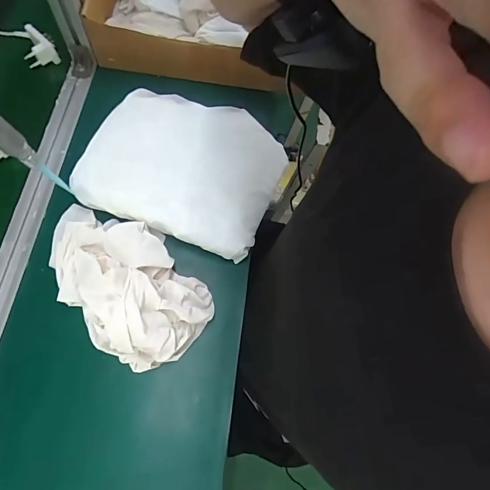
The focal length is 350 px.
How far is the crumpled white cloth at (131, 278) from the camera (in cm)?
44.0
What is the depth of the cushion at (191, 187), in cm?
51.1
